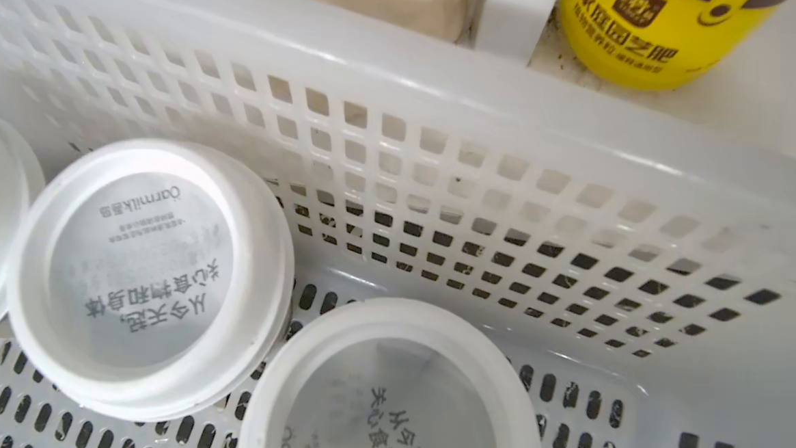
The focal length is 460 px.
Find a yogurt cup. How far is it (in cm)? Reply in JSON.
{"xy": [151, 272], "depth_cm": 12.6}
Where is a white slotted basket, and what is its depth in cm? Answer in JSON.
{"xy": [779, 346], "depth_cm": 13.1}
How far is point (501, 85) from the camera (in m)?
0.103
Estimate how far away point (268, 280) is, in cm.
12.0
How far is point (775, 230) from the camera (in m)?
0.103
